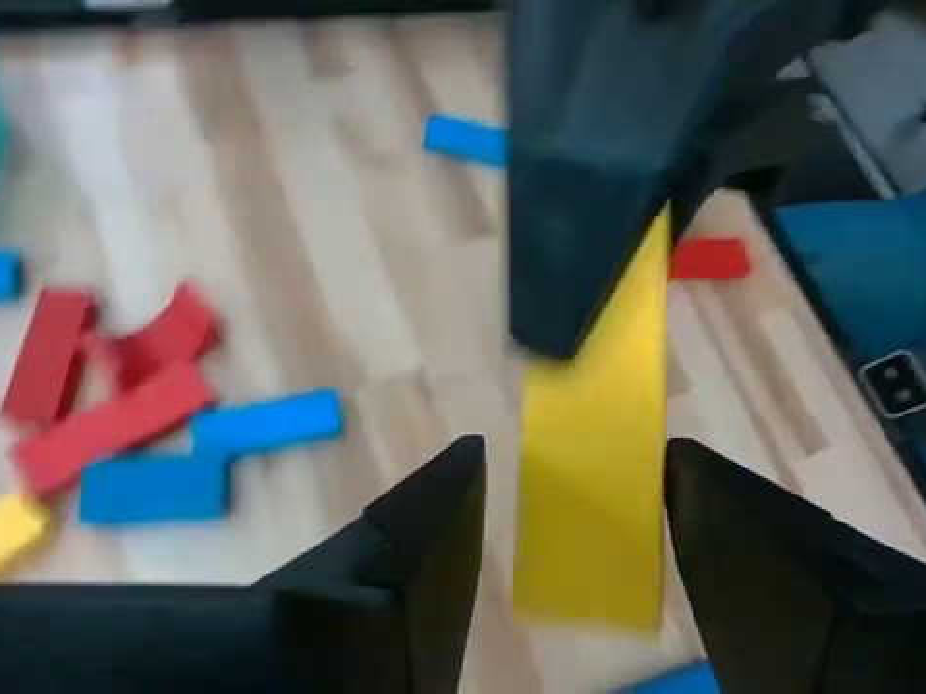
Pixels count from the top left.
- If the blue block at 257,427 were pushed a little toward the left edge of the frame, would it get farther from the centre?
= yes
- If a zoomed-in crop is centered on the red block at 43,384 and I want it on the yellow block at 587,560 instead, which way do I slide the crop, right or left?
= right
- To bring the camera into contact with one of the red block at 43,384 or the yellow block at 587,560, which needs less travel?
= the yellow block
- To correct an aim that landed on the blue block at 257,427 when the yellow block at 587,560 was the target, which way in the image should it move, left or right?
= right
